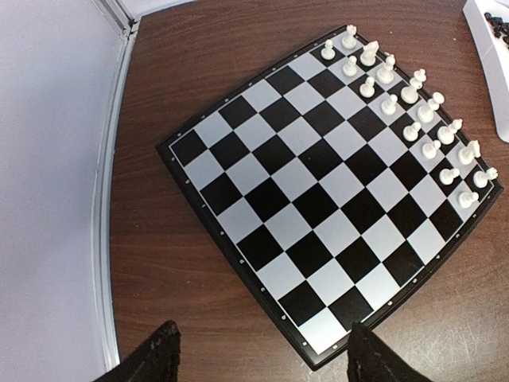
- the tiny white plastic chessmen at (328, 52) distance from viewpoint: 26.8 cm
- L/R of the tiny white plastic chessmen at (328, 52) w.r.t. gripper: Right
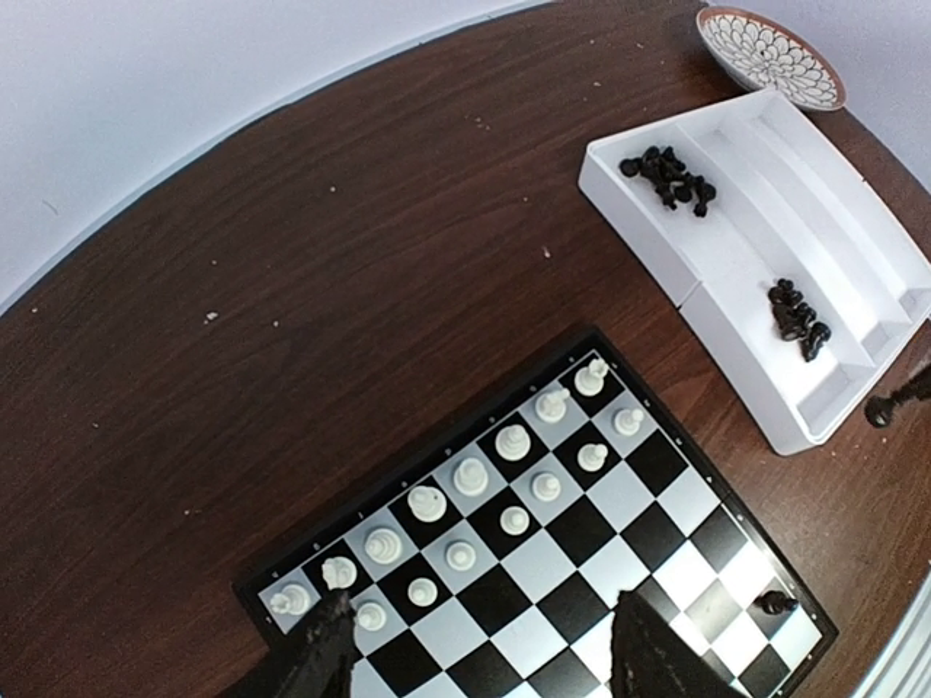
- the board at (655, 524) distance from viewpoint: 26.6 cm
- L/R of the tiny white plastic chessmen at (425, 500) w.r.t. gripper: Left
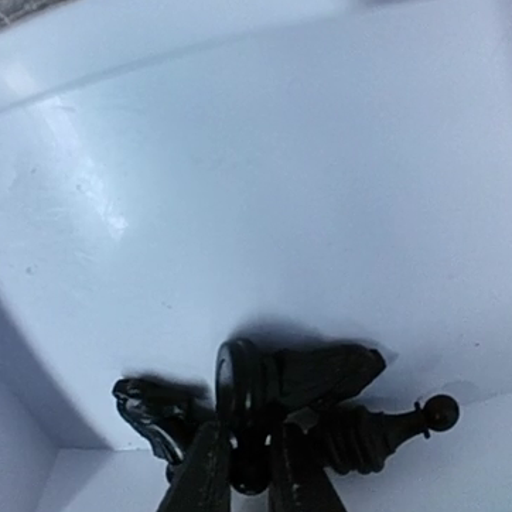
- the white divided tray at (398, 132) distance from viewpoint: 6.9 cm
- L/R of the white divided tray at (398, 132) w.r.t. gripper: Right
